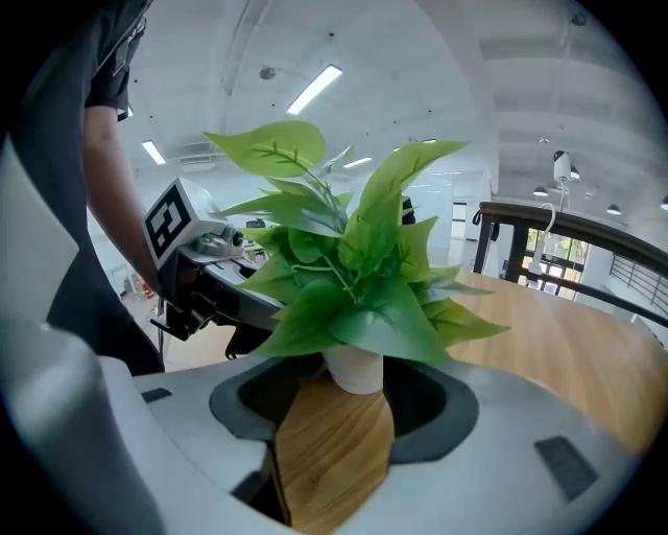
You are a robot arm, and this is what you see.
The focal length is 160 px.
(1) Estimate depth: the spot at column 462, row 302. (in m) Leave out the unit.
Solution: 0.320
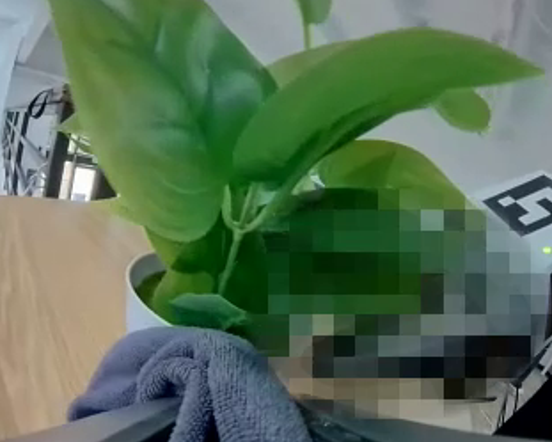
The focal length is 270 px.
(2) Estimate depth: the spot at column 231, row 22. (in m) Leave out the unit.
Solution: 4.257
